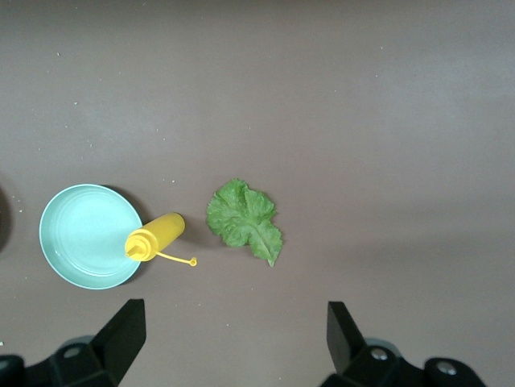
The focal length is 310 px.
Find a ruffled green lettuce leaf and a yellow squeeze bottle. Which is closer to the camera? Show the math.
Ruffled green lettuce leaf: at (244, 219), depth ≈ 55.8 cm
Yellow squeeze bottle: at (158, 235), depth ≈ 45.4 cm
Comparison: 45.4 < 55.8
Closer: yellow squeeze bottle
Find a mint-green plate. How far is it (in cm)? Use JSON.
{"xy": [84, 235], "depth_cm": 58.4}
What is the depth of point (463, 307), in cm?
56.9
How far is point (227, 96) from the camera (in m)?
0.54
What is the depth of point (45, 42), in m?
0.55
